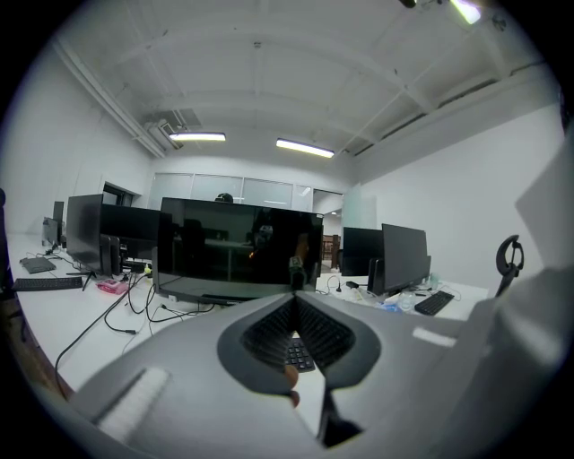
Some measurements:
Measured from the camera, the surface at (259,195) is 2.9 m away.
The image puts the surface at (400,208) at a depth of 2.0 m.
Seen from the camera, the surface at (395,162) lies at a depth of 2.2 m.
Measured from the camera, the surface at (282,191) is 3.0 m away.
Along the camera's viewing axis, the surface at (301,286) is 0.5 m out.
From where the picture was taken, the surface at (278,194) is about 3.0 m away.
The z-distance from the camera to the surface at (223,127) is 2.8 m.
